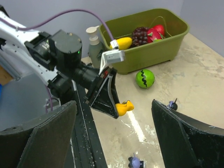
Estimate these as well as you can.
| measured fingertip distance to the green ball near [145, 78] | 44.1 centimeters. |
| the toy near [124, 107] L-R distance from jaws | Right 2.7 centimeters. |
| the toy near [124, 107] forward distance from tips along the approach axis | 11.1 centimeters. |
